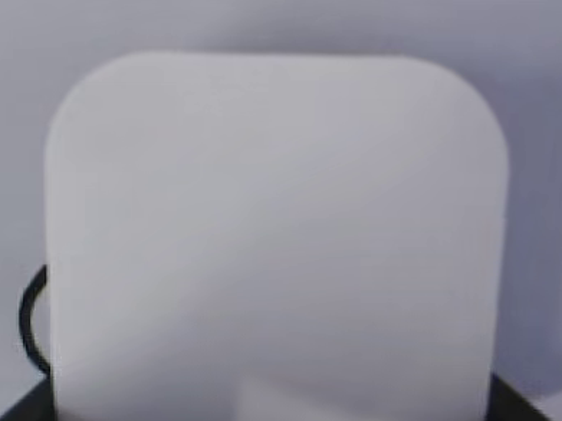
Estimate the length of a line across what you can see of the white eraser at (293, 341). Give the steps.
Real size ≈ 6.1 cm
Opposite edges: (51, 341), (493, 341)
Apparent size = 493 - 51 = 442 px
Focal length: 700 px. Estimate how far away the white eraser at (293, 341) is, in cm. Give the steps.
Distance from the camera = focal length × real size / apparent size = 700 × 6.1 / 442 = 9.7 cm
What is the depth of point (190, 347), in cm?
9.7
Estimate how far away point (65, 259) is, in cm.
9.5
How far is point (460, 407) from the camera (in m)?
0.10
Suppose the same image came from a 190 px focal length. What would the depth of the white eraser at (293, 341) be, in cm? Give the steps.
Distance from the camera = focal length × real size / apparent size = 190 × 6.1 / 442 = 2.6 cm
